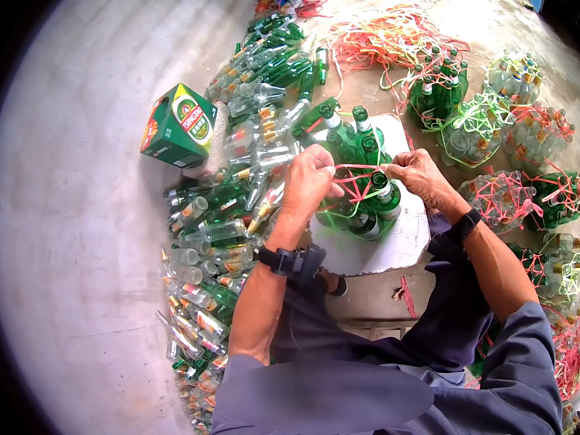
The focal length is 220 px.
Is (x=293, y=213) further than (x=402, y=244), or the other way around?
(x=402, y=244)

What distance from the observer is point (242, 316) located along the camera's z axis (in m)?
0.30

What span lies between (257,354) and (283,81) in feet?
3.73

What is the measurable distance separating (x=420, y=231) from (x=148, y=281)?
1.15 meters

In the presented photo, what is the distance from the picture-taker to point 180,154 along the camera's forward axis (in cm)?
89.6

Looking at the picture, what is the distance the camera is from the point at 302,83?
966mm

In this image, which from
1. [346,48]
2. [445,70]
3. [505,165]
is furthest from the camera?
[346,48]

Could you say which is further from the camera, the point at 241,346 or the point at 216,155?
the point at 216,155

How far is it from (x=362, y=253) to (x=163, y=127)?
0.86 meters

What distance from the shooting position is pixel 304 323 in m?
0.45

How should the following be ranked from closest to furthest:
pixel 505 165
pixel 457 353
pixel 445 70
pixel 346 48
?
pixel 457 353, pixel 445 70, pixel 505 165, pixel 346 48

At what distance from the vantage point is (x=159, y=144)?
769 mm

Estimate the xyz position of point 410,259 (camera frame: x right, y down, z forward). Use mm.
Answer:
(312, 112, 516)

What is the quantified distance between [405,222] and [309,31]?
1359 mm

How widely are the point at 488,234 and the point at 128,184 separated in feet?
3.91

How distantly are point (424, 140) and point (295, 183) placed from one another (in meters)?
0.69

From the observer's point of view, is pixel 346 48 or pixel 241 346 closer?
pixel 241 346

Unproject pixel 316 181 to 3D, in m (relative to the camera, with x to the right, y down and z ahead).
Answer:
(0.036, -0.050, 0.304)

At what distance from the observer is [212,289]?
815 millimetres

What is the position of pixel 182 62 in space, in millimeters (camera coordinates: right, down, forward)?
(-647, -848, 920)

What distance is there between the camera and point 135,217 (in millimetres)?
845

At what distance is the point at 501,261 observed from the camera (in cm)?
19.4

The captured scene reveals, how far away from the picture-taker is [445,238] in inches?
11.08
